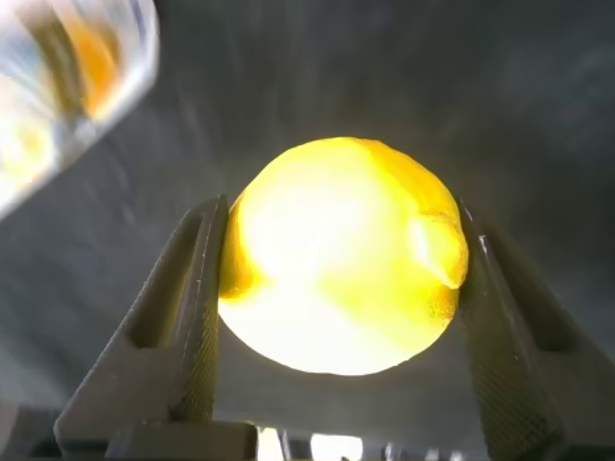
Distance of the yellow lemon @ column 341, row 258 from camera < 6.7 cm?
No.
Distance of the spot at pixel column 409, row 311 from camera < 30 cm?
Yes.
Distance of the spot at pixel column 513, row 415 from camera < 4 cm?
No.
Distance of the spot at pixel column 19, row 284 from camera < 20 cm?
No.
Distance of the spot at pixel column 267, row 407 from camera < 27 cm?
No.
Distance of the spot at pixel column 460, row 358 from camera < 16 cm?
No.
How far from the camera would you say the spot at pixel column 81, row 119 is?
14.1 cm.
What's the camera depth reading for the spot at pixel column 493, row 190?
18.4 cm.
